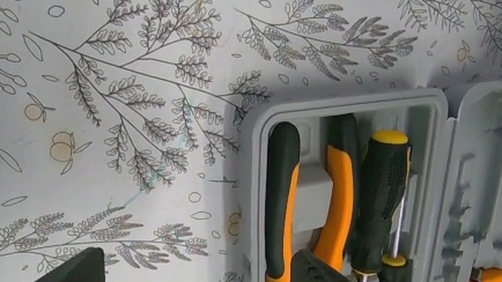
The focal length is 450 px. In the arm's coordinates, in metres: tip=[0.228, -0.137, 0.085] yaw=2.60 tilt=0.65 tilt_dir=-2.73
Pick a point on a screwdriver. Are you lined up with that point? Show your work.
Screwdriver: at (384, 170)
Spot straight below the gripper: (133, 186)
Error right in the image ≈ 0.123 m
Error up in the image ≈ 0.003 m
Image right, in the arm's axes = (cos(yaw), sin(yaw)) = (cos(2.60), sin(2.60)) = (-0.857, 0.516)
Image up, in the arm's axes = (-sin(yaw), cos(yaw)) = (-0.516, -0.857)
Move = error right × image right + error up × image up = 0.123 × (-0.857, 0.516) + 0.003 × (-0.516, -0.857) = (-0.107, 0.061) m
New position = tip + move = (0.228, -0.137) + (-0.107, 0.061) = (0.121, -0.076) m
Length of the move = √((-0.107)² + 0.061²) = 0.123 m
Lined up (within 0.02 m)? 0.123 ≥ 0.02, so no
